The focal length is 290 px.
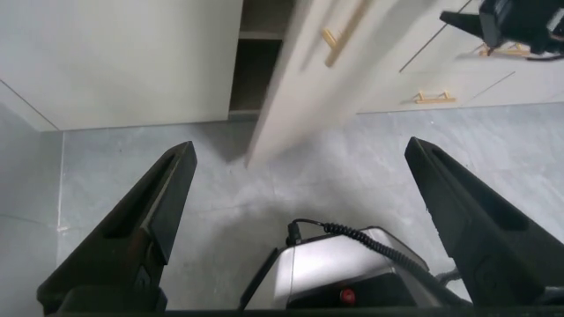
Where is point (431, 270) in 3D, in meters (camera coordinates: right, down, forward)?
(0.476, 0.343, 0.884)

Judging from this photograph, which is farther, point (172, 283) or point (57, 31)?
point (172, 283)

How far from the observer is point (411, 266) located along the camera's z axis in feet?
1.974

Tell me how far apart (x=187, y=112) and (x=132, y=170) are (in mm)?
234

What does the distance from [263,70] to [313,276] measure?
21.29 inches

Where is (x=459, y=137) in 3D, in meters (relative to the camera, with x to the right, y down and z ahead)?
(0.712, -0.093, 1.118)

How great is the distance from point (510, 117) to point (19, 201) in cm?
169.4

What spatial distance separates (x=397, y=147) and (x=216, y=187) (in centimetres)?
64.1

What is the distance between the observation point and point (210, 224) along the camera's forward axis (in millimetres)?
768

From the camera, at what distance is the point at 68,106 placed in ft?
1.870

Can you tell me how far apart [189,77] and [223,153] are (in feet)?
1.022

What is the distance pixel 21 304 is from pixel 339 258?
613mm

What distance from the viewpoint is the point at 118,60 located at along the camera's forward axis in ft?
1.568

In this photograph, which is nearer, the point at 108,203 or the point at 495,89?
the point at 108,203

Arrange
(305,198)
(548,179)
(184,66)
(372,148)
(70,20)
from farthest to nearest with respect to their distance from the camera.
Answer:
1. (548,179)
2. (372,148)
3. (305,198)
4. (184,66)
5. (70,20)

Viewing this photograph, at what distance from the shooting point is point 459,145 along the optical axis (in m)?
1.103

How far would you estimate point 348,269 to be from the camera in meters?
0.589

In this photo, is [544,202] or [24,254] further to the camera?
[544,202]

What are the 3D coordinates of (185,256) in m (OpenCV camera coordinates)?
(-0.240, 0.243, 0.727)

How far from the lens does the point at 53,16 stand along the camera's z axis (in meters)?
0.379

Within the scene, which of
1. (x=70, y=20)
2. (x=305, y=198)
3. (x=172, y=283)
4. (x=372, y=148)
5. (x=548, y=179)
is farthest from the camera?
(x=548, y=179)

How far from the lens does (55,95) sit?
0.531 meters

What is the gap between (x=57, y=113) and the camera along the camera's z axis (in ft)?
1.909
